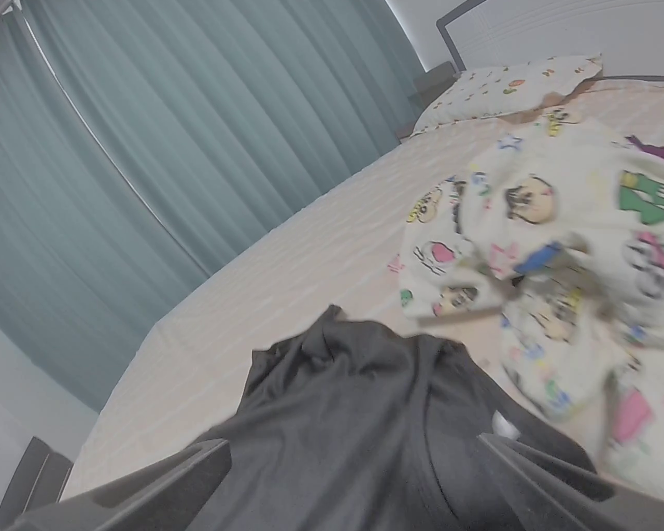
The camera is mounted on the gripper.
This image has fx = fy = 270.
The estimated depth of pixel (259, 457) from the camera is 7.7 inches.
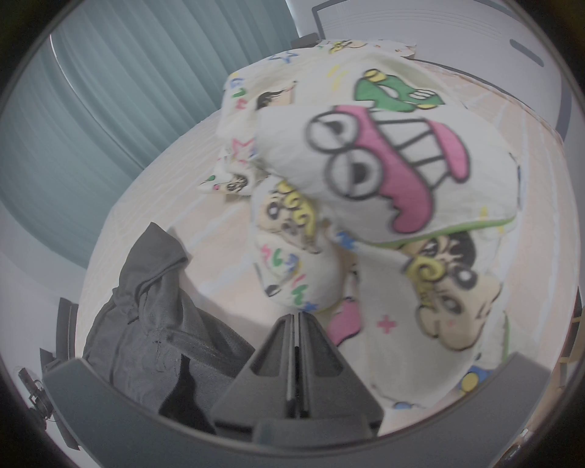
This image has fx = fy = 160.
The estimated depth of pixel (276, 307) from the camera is 4.4 inches.
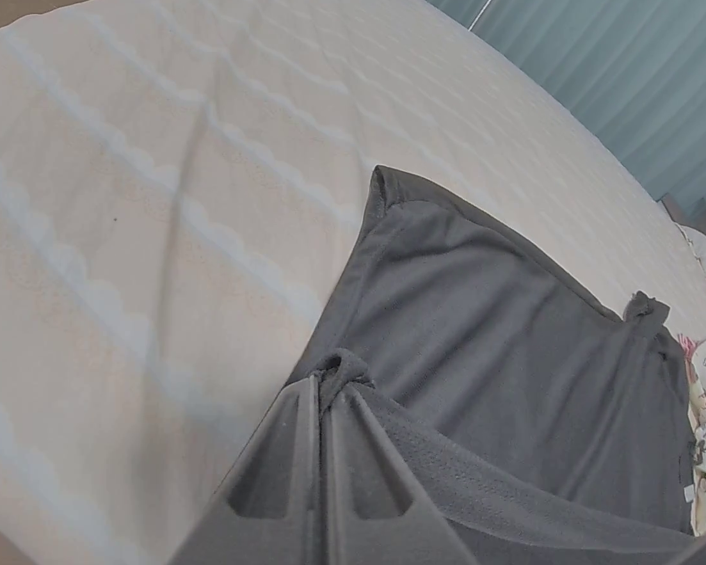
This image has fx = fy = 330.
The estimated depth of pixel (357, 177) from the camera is 10.4 inches.
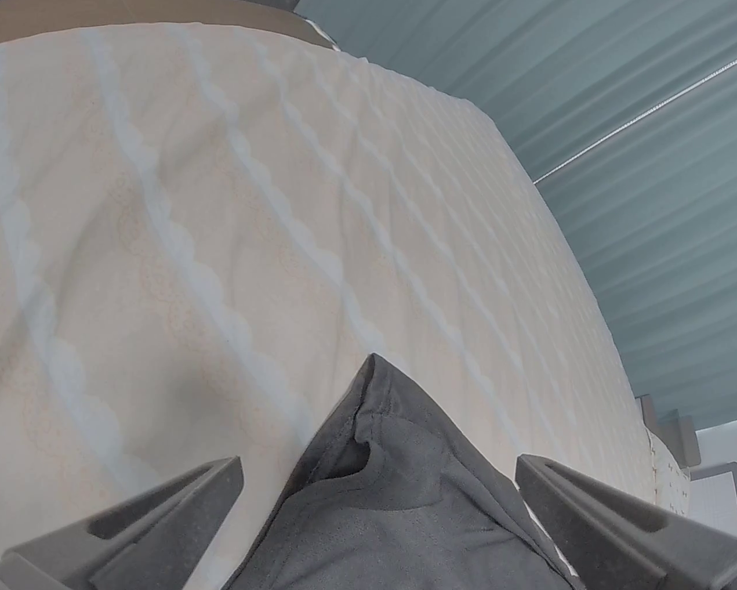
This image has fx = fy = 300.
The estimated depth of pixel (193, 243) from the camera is 5.9 inches.
